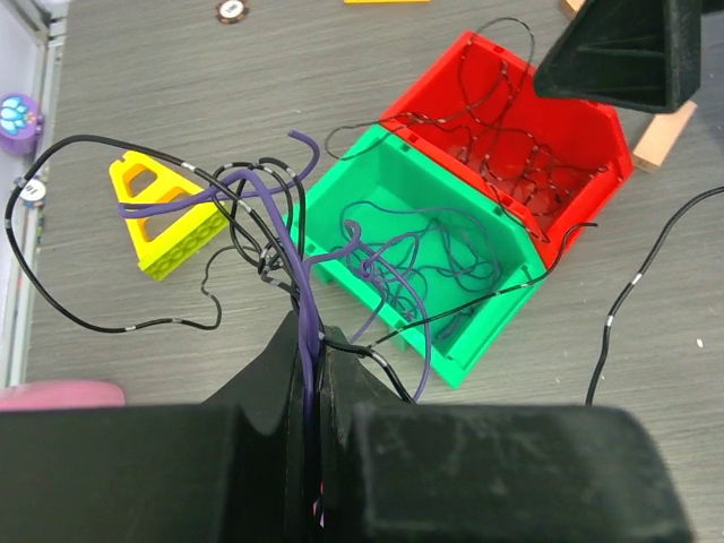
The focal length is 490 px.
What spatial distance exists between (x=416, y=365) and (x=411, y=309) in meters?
0.048

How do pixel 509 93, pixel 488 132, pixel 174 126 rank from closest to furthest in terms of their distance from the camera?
1. pixel 509 93
2. pixel 488 132
3. pixel 174 126

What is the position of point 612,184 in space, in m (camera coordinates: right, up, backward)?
(0.205, 0.071, -0.416)

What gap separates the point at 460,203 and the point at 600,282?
14.4 cm

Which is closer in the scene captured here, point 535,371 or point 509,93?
point 535,371

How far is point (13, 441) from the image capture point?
0.038m

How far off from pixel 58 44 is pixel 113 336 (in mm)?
404

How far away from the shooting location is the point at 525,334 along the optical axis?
41.6 cm

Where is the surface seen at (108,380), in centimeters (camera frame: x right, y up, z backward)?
(-23.1, -9.9, -42.6)

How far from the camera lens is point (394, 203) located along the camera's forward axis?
18.15 inches

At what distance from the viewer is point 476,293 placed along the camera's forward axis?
1.397 ft

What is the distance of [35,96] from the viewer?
575 mm

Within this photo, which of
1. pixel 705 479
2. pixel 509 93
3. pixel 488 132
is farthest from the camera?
pixel 488 132

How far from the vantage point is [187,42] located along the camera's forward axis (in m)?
0.551

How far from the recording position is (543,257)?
0.391 meters

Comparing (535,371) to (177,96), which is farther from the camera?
(177,96)

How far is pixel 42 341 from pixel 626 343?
0.519m

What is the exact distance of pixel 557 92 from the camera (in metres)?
0.256

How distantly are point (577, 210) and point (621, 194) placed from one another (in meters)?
0.078

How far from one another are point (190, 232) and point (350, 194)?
0.498ft

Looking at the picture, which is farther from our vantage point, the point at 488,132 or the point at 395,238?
the point at 488,132

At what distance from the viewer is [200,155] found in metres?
0.498

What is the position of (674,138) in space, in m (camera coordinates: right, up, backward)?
(0.275, 0.118, -0.450)
